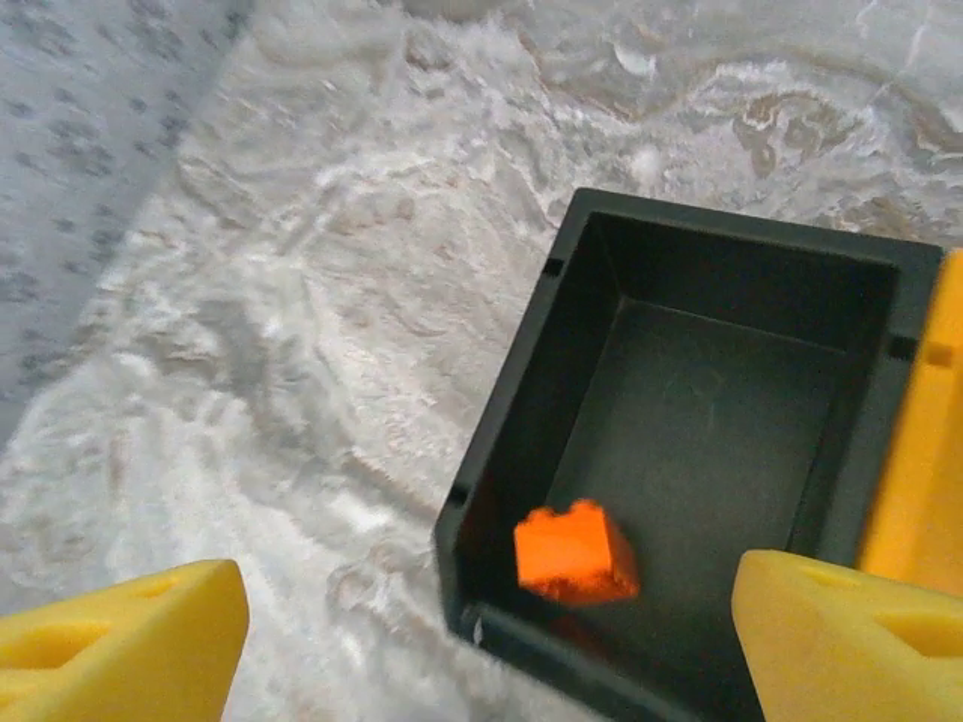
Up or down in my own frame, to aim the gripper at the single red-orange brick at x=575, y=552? In gripper coordinates, the vertical direction toward the single red-orange brick at x=575, y=552 is down.
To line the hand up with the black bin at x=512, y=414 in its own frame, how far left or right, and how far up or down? The alignment correction needed for the black bin at x=512, y=414 in the tool frame is 0.4 in to the right and 1.4 in down.
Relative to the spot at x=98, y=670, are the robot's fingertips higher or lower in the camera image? In the camera image, the robot's fingertips appear higher than the spot at x=98, y=670.
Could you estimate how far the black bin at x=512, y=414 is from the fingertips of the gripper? Measured at the fingertips, my distance to the black bin at x=512, y=414 is 4.7 in.
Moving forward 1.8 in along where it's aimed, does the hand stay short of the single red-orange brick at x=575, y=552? yes
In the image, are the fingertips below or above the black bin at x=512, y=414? The fingertips appear below the black bin at x=512, y=414 in the image.
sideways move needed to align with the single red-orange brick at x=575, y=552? The left-right offset of the single red-orange brick at x=575, y=552 with respect to the end effector is 1.2 in to the right.
